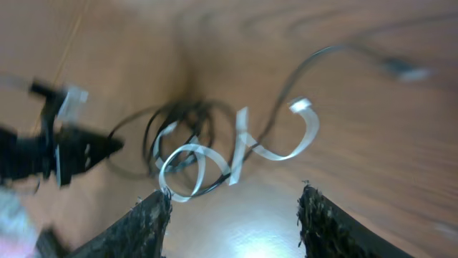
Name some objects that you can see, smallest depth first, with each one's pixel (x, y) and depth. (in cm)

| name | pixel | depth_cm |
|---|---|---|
| black cable | [438, 18] | 28.1 |
| white ribbon strip | [301, 107] | 34.6 |
| black cable | [193, 115] | 45.2 |

